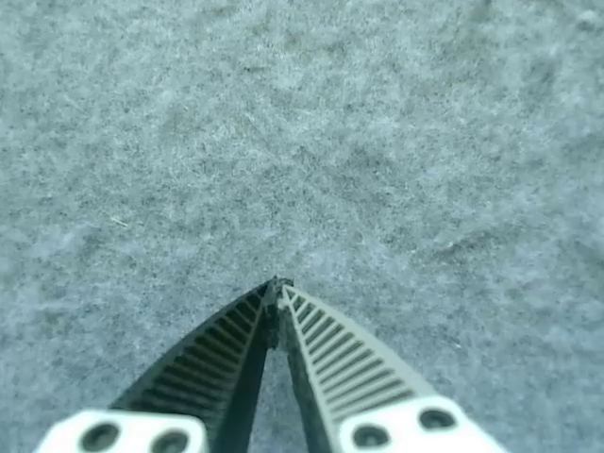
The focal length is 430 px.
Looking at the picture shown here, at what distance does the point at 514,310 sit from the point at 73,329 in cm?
14.4

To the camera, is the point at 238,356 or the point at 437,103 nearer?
the point at 238,356

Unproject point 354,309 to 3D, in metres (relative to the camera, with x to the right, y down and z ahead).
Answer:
(0.017, 0.027, 0.138)

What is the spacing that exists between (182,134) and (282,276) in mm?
60

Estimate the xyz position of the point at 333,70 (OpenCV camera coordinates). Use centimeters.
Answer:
(1.1, -5.4, 14.7)

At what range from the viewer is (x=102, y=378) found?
0.14 meters

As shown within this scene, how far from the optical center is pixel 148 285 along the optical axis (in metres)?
0.14

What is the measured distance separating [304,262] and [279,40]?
0.08 m

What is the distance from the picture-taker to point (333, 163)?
0.14 meters

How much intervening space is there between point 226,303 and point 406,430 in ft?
0.27

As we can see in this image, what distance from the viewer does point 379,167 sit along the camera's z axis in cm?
14.3

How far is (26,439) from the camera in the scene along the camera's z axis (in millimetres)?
141

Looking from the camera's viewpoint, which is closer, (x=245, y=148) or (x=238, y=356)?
(x=238, y=356)

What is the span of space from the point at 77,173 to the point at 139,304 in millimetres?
51

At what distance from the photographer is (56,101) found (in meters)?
0.15

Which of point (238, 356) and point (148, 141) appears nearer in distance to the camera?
point (238, 356)

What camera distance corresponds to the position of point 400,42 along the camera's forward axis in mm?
147

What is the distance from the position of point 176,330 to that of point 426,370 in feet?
0.27

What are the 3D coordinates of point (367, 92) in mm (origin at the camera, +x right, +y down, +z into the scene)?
(22, -46, 146)

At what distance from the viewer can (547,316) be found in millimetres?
134

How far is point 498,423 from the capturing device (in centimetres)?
13.2
